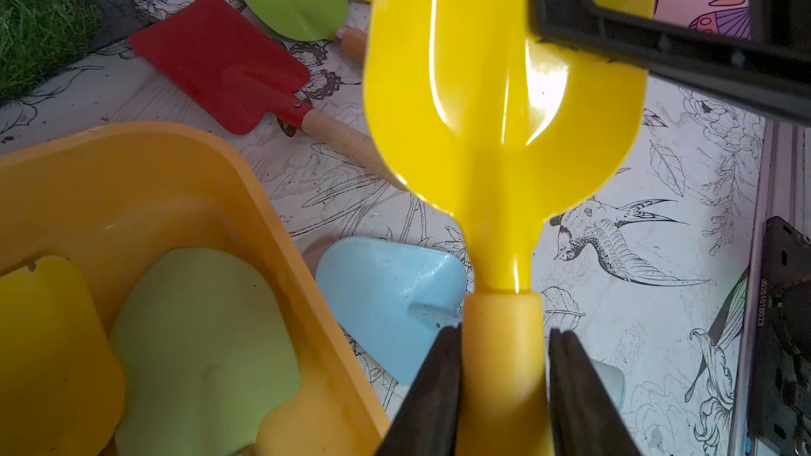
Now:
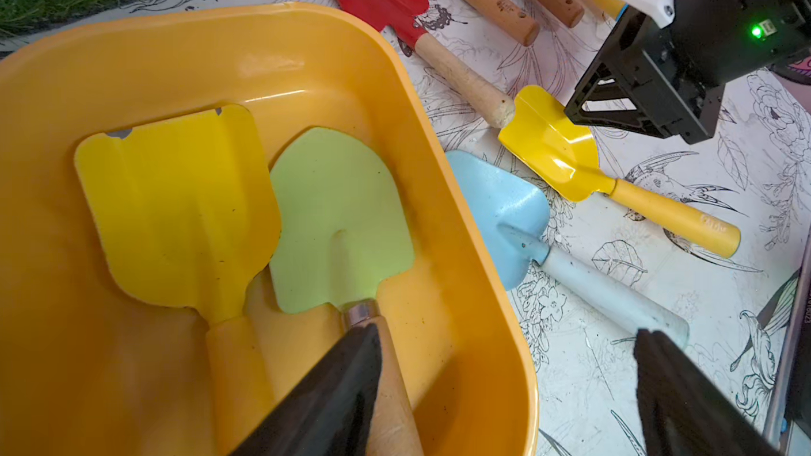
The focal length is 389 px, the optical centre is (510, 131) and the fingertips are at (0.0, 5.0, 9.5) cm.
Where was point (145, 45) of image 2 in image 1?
out of view
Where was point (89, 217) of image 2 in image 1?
out of view
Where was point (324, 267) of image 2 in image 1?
[192, 418]
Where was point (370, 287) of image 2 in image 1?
[249, 430]
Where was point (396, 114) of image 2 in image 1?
[254, 224]
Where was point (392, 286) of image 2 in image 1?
[282, 416]
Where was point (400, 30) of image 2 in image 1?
[278, 110]
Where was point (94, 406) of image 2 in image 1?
out of view
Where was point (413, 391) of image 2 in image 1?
out of view
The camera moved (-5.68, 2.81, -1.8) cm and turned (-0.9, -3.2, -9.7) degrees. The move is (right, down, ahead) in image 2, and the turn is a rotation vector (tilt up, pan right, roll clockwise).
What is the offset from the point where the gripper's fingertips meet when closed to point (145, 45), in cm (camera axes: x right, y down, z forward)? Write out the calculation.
Same point in image 1: out of view, so can't triangulate
Estimated depth ≈ 17.5 cm
Right of the camera ≈ -16.5 cm
Down from the camera ≈ -3.6 cm
Offset = (right, down, depth) - fingertips = (-16.5, -3.6, 17.5) - (0.0, 5.0, 9.5) = (-16.5, -8.6, 8.0) cm
Would closing now pinch that exact spot? no
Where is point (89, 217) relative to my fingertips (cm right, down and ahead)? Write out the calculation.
Same point in image 1: out of view, so can't triangulate
Estimated depth ≈ 17.7 cm
Right of the camera ≈ -19.2 cm
Down from the camera ≈ 3.7 cm
Offset = (right, down, depth) - fingertips = (-19.2, 3.7, 17.7) - (0.0, 5.0, 9.5) = (-19.2, -1.3, 8.2) cm
Would closing now pinch that exact spot? no
